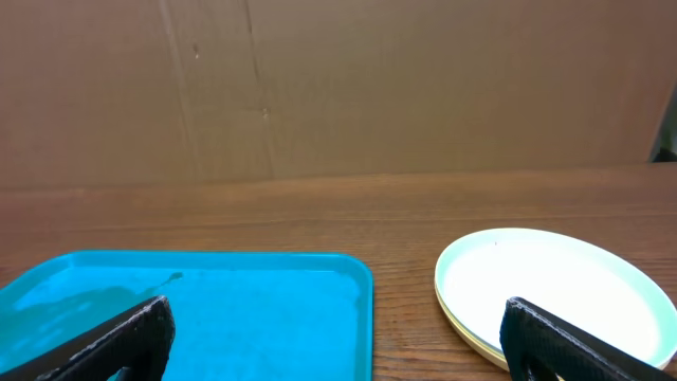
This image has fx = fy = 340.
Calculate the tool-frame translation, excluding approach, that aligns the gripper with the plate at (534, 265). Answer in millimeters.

right: 212 mm, down: 154 mm

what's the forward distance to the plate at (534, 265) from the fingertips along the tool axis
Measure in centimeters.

approx. 22.8 cm

